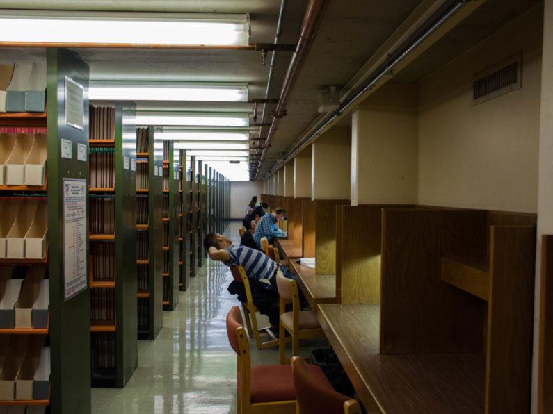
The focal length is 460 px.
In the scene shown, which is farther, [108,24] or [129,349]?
[129,349]

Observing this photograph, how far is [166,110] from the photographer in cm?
546

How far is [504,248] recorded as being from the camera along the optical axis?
1.41 meters

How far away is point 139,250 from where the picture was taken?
5.06 meters

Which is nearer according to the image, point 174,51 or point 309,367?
point 309,367

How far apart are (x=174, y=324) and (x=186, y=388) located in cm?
199

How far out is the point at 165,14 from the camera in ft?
9.24

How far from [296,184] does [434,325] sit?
6115mm

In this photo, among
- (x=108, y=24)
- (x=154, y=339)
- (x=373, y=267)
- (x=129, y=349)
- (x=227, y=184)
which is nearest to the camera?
(x=108, y=24)

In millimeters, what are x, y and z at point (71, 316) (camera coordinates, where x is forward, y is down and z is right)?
(2831, 685, -1284)

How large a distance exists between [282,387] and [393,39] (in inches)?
88.1

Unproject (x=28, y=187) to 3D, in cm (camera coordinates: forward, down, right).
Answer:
(267, -12, -147)

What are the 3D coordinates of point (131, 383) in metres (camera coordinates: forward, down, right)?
(3.86, 1.51, -1.24)

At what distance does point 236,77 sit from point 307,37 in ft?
6.51

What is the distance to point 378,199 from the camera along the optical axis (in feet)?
12.3

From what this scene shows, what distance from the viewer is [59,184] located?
2.65m

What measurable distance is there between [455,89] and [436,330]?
165 cm

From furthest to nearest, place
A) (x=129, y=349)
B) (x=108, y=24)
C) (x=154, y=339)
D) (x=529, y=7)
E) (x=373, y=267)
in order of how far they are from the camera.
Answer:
(x=154, y=339) → (x=129, y=349) → (x=373, y=267) → (x=108, y=24) → (x=529, y=7)

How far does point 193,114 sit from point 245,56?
6.24 ft

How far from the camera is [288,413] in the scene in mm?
2484

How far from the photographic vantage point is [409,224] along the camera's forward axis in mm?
2266

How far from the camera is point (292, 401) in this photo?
2.48 m

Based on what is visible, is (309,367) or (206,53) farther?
(206,53)
